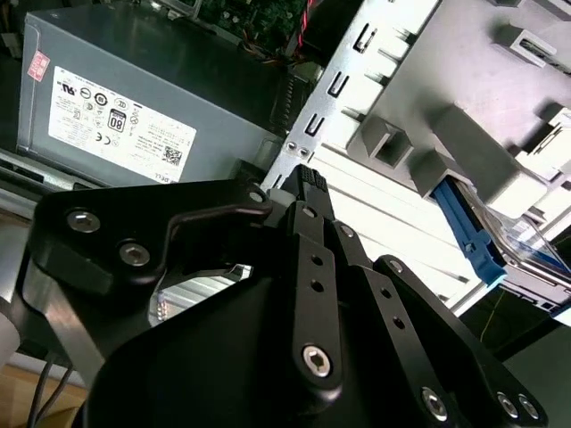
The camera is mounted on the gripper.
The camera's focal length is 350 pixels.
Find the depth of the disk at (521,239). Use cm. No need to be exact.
Roughly 28 centimeters
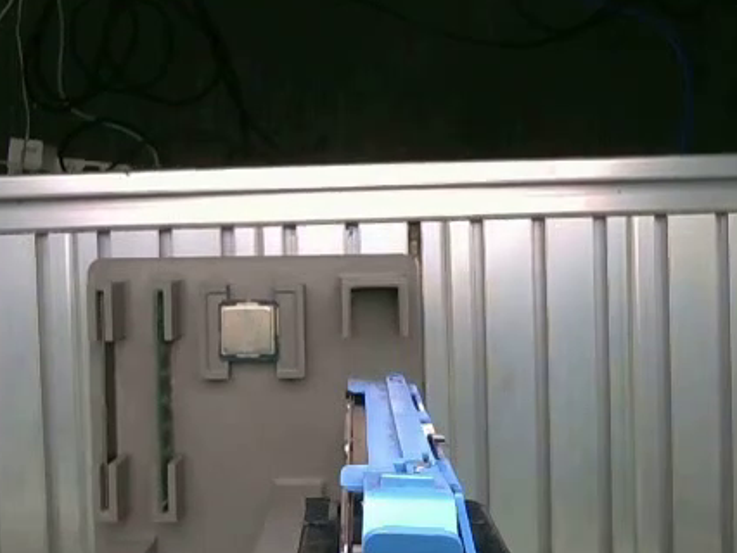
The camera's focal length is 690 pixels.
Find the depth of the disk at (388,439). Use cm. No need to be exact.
Roughly 18 centimeters
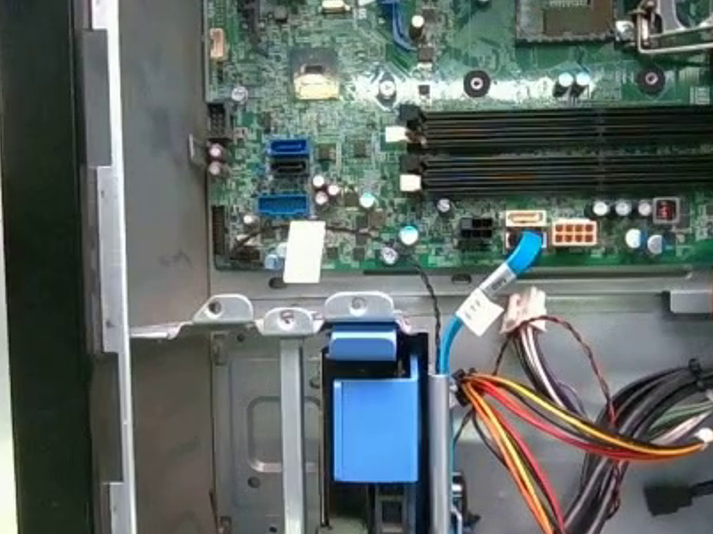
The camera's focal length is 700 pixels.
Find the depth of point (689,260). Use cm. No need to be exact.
Roughly 30 centimeters
